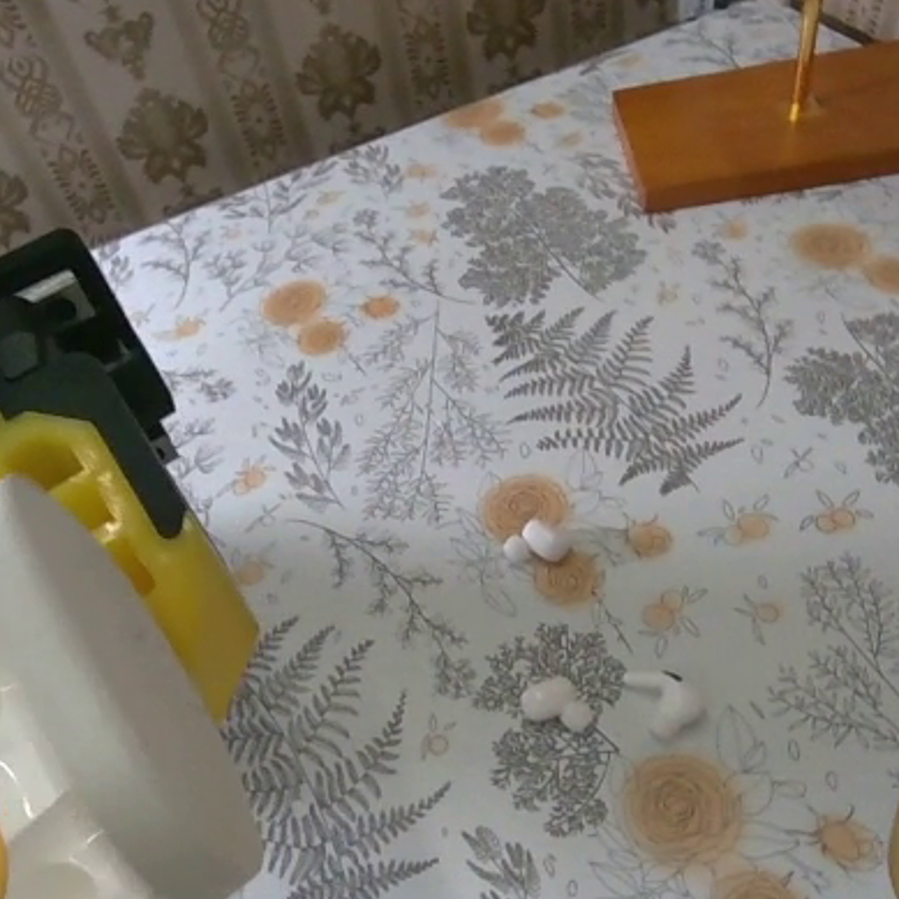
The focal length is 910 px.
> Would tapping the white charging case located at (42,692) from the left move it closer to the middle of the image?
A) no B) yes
B)
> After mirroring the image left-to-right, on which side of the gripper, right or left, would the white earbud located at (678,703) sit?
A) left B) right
A)
